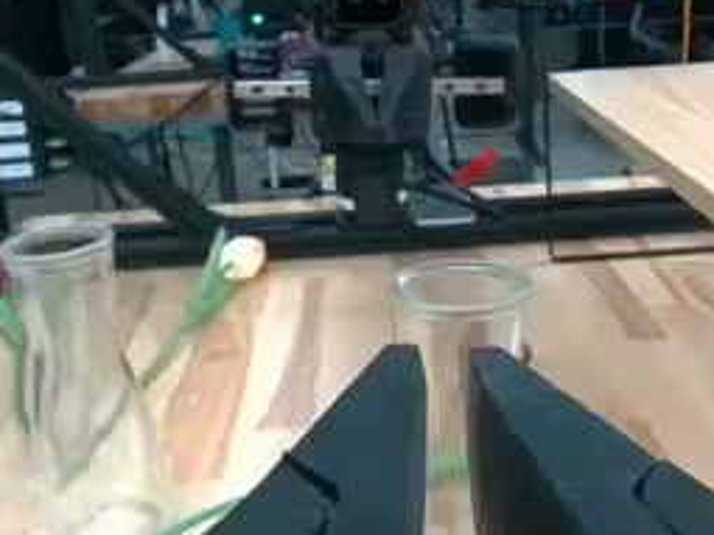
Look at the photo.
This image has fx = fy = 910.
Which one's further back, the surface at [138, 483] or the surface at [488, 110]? The surface at [488, 110]
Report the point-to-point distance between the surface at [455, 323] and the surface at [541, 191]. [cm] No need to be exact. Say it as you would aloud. Sixty-one centimetres
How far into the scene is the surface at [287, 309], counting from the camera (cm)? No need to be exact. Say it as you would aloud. Sixty-six centimetres
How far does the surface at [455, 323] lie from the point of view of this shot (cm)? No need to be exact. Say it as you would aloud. Twenty-eight centimetres
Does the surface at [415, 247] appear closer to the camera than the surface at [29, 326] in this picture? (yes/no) No
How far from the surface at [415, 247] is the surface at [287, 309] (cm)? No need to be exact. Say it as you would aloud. Fifteen centimetres
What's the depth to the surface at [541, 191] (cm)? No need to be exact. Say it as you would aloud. Eighty-six centimetres
